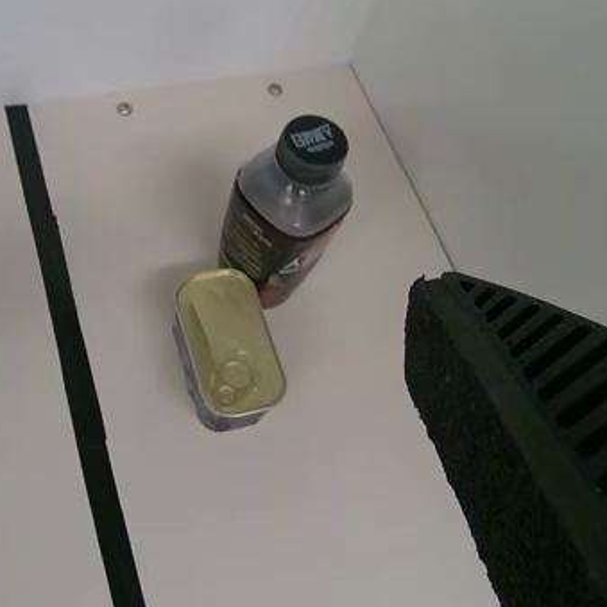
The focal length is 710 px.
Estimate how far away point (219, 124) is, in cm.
61.5
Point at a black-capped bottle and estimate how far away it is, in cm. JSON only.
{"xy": [290, 201], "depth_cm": 42.1}
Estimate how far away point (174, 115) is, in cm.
61.2
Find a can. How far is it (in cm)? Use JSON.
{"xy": [230, 362], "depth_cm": 45.5}
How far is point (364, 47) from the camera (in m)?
0.649
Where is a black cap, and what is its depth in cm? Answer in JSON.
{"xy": [314, 144], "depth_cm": 40.3}
